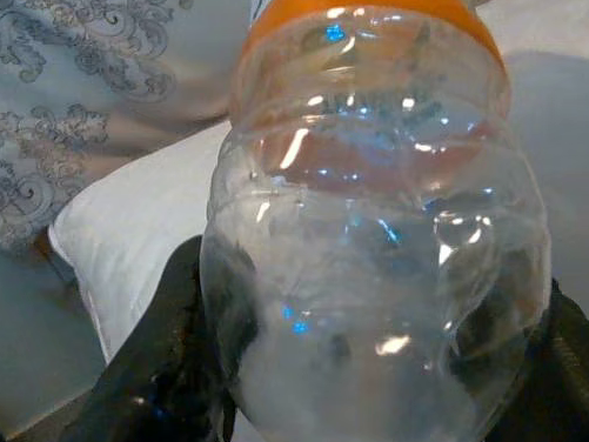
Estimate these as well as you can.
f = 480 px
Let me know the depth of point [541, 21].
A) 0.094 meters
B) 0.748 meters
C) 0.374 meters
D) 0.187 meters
B) 0.748 meters
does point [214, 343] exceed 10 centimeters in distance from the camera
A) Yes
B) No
B) No
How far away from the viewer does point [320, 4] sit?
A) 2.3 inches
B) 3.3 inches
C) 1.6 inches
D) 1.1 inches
B) 3.3 inches
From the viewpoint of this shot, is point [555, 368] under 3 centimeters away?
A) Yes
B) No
B) No
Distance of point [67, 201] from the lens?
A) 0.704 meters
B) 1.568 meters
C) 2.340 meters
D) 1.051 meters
A) 0.704 meters
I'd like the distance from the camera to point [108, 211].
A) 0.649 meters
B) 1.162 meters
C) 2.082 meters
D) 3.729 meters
A) 0.649 meters
